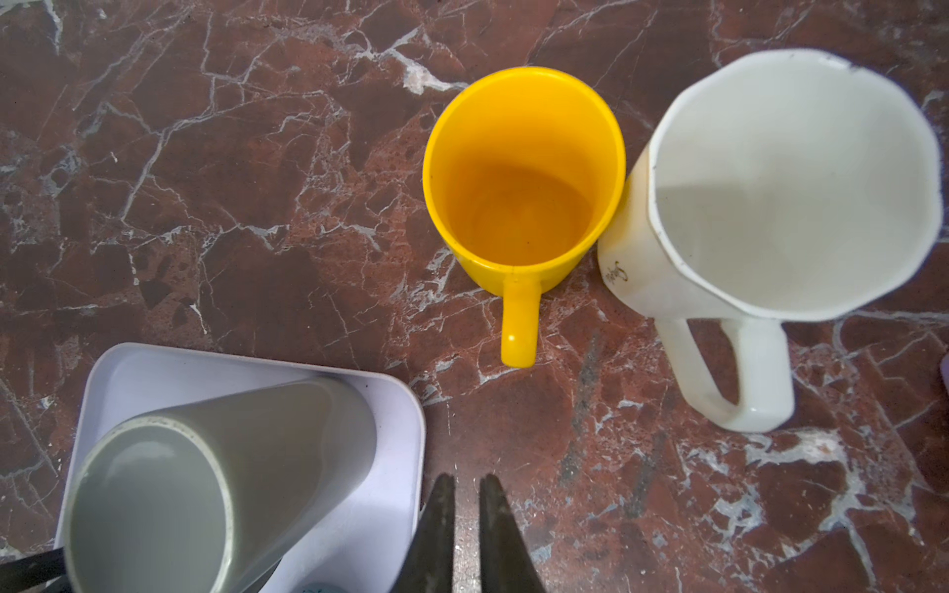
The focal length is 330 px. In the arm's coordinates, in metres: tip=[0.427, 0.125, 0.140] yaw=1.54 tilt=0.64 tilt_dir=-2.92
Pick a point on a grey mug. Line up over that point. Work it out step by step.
Grey mug: at (205, 488)
Spot straight below the gripper: (494, 412)
Offset right in the image ≈ -0.096 m
Offset up in the image ≈ -0.009 m
Image right, in the arm's axes = (cos(yaw), sin(yaw)) = (cos(1.54), sin(1.54)) = (0.031, 1.000)
Image up, in the arm's axes = (-sin(yaw), cos(yaw)) = (-1.000, 0.031)
Move = offset right × image right + offset up × image up = -0.096 × (0.031, 1.000) + (-0.009) × (-1.000, 0.031) = (0.006, -0.096) m
New position = tip + move = (0.427, 0.125) + (0.006, -0.096) = (0.433, 0.029) m
Length of the move = √(0.006² + (-0.096)²) = 0.096 m
Lined up before the move (within 0.02 m)? 0.096 ≥ 0.02, so no
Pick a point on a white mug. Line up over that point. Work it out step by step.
White mug: at (786, 189)
Spot straight below the gripper: (494, 412)
Offset right in the image ≈ 0.130 m
Offset up in the image ≈ 0.098 m
Image right, in the arm's axes = (cos(yaw), sin(yaw)) = (cos(1.54), sin(1.54)) = (0.031, 1.000)
Image up, in the arm's axes = (-sin(yaw), cos(yaw)) = (-1.000, 0.031)
Move = offset right × image right + offset up × image up = 0.130 × (0.031, 1.000) + 0.098 × (-1.000, 0.031) = (-0.094, 0.133) m
New position = tip + move = (0.427, 0.125) + (-0.094, 0.133) = (0.333, 0.258) m
Length of the move = √((-0.094)² + 0.133²) = 0.163 m
Lined up before the move (within 0.02 m)? 0.163 ≥ 0.02, so no
